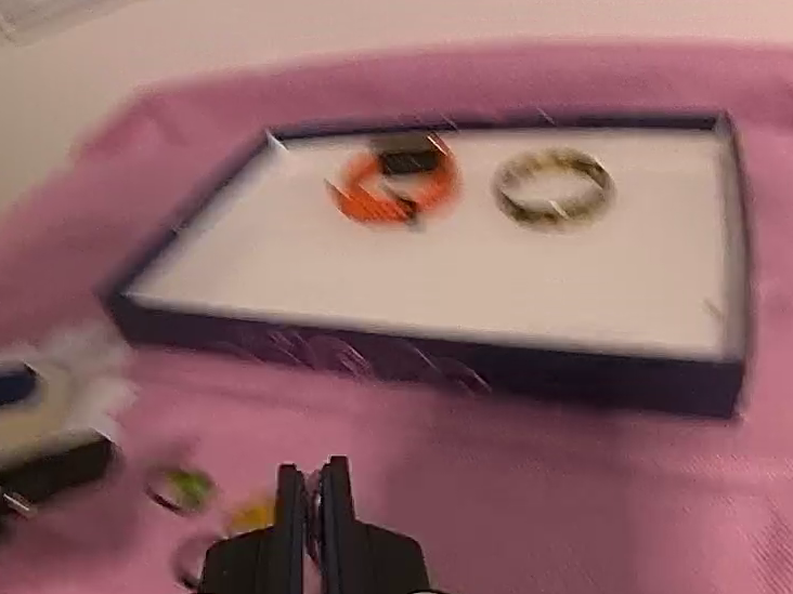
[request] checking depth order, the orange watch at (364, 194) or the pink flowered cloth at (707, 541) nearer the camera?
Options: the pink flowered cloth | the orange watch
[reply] the pink flowered cloth
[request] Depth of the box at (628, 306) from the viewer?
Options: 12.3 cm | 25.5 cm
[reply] 25.5 cm
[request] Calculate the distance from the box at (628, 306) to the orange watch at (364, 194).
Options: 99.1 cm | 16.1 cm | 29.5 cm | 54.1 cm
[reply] 16.1 cm
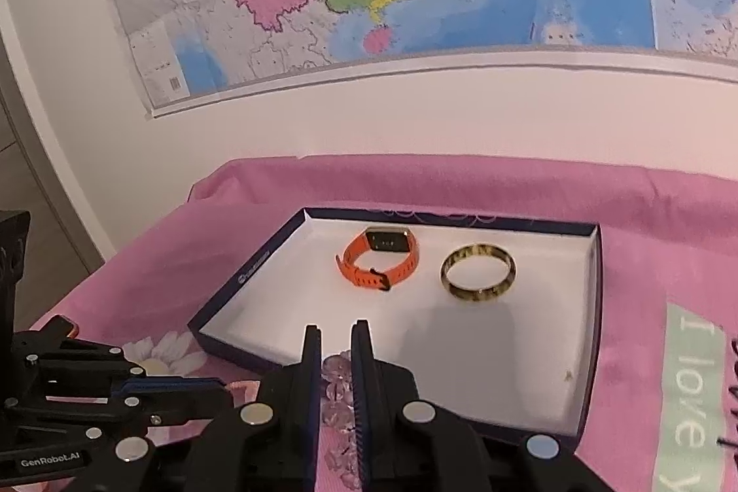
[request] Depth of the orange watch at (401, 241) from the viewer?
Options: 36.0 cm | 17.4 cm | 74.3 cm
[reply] 36.0 cm
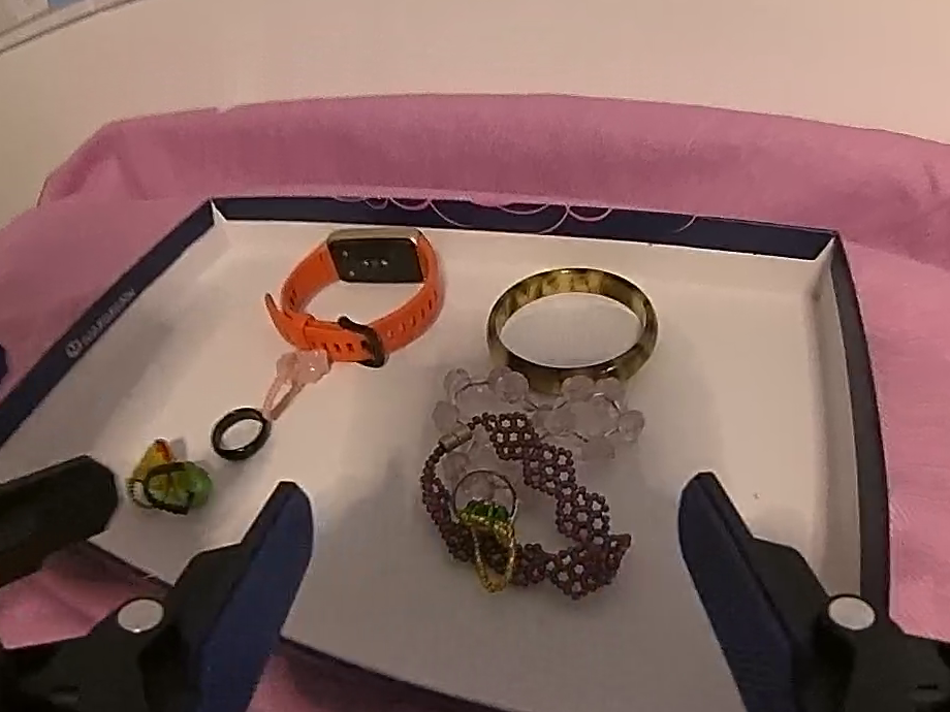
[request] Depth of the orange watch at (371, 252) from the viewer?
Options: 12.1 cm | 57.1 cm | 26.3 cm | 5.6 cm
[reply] 26.3 cm
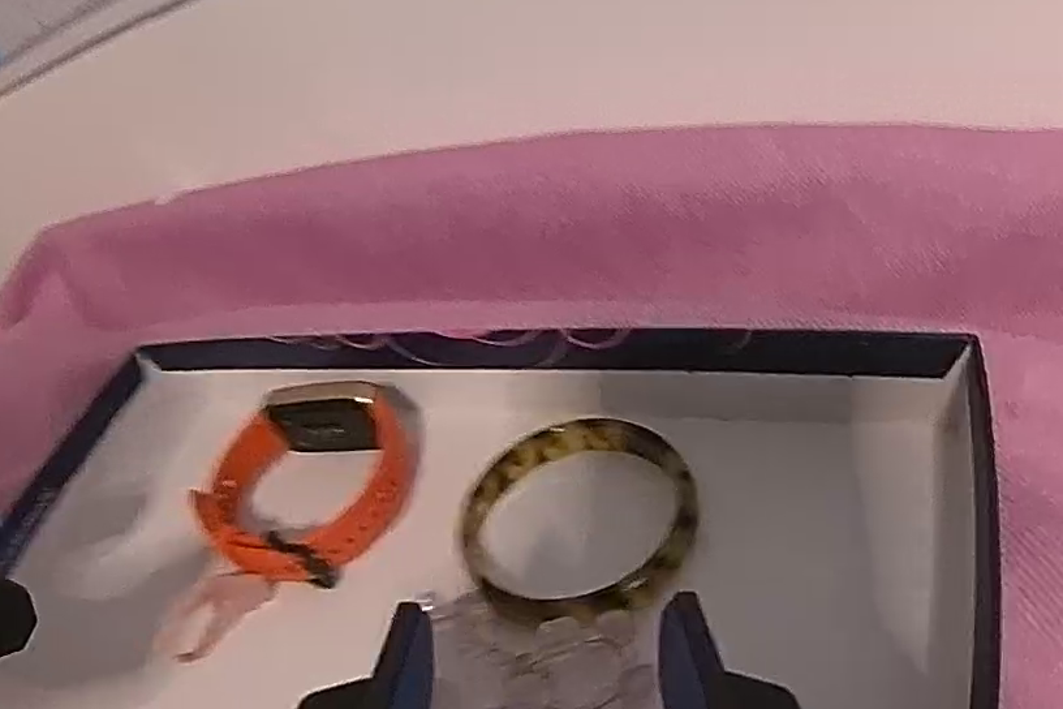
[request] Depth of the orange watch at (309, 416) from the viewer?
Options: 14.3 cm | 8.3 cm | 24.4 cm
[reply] 24.4 cm
